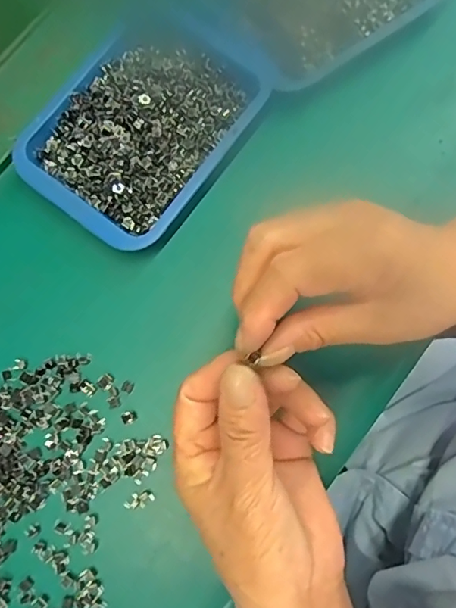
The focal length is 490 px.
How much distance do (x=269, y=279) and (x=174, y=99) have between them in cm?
19.2

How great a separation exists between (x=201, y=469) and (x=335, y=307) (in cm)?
9.6

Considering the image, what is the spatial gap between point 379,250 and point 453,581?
0.556 feet

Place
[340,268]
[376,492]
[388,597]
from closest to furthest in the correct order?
1. [340,268]
2. [388,597]
3. [376,492]

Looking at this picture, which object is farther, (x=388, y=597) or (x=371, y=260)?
(x=388, y=597)

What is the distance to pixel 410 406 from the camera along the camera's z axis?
17.64 inches

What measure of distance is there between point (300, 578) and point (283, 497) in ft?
0.118

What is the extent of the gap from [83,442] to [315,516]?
0.499 feet

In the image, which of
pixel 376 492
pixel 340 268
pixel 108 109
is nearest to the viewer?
pixel 340 268

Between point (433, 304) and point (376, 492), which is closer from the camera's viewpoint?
point (433, 304)

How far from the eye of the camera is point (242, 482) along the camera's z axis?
210 mm

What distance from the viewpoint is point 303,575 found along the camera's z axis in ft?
0.703

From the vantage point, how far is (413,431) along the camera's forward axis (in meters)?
0.418

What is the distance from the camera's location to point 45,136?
0.338 meters

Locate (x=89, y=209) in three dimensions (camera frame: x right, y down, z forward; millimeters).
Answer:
(-89, -61, 321)

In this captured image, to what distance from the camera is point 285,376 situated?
0.226m

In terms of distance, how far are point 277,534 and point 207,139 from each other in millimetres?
245

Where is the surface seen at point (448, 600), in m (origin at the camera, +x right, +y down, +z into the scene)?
(0.107, 0.143, 0.236)

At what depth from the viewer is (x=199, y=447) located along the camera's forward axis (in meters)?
0.232

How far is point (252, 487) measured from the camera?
0.688ft

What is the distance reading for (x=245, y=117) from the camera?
324 mm

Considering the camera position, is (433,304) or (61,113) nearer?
(433,304)

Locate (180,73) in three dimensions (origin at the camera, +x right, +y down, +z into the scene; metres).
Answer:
(-0.032, -0.158, 0.340)
